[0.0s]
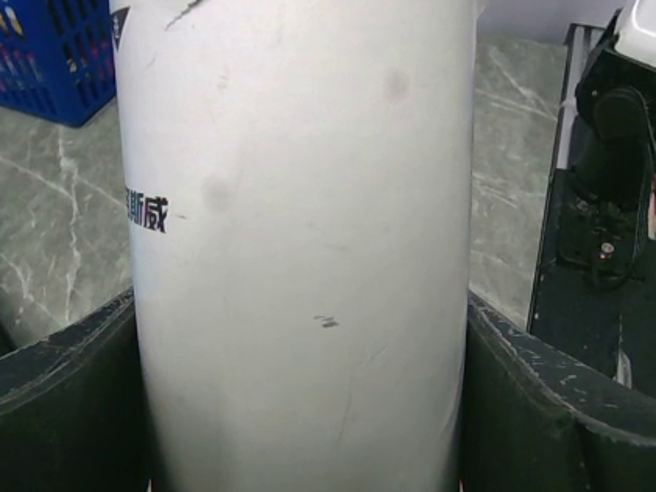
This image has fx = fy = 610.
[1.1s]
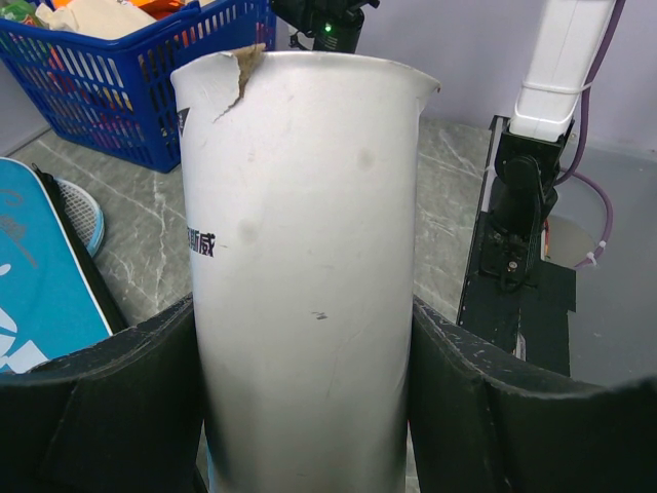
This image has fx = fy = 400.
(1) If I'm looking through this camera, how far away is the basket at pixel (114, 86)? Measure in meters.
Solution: 0.488
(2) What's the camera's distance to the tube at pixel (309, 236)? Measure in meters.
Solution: 0.085
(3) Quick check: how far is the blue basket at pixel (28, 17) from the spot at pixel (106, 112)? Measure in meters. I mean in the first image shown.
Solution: 0.140
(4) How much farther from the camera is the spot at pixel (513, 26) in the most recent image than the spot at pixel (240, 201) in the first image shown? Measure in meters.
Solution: 0.536
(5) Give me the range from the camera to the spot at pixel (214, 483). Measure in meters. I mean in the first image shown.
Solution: 0.099
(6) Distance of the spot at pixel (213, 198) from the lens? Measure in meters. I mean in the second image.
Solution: 0.089
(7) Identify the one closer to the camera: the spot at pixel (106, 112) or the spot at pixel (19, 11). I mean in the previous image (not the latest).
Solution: spot at pixel (19, 11)
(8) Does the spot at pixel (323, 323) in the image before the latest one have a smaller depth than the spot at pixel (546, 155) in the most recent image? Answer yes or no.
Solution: Yes.
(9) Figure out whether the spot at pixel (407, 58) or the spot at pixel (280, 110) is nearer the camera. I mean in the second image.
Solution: spot at pixel (280, 110)
